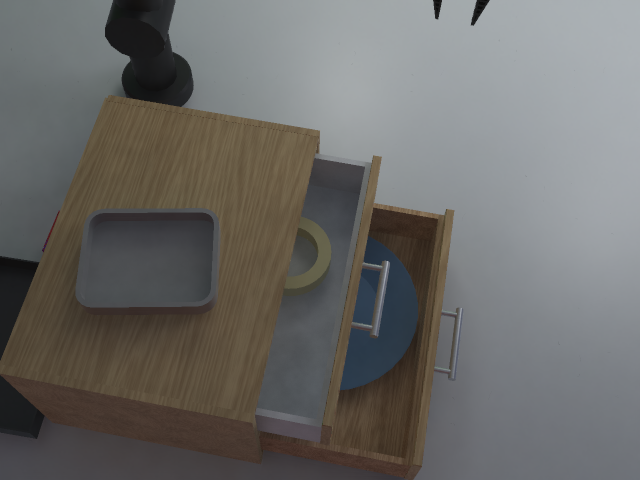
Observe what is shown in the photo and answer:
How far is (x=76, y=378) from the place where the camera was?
2.916 ft

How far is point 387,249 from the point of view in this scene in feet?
3.865

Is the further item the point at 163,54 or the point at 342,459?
the point at 163,54

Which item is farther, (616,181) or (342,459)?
(616,181)

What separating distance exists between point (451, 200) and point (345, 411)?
392mm

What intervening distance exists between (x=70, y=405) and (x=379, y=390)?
0.414 meters

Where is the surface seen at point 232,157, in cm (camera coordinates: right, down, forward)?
(-11.5, -10.9, 103.2)

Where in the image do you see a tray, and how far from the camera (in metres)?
(149, 261), 0.955 metres

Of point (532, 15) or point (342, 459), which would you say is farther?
point (532, 15)

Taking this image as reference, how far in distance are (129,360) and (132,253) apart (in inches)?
5.37

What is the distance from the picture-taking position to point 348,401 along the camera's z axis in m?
1.093

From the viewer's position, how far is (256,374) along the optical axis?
896mm

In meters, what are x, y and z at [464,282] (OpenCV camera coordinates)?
(0.221, 0.065, 1.196)

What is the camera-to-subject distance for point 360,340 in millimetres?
1130

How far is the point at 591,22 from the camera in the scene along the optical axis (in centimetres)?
144.7

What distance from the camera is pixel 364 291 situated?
3.827ft

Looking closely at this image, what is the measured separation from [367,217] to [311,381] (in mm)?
221

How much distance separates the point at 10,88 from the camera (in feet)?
4.419
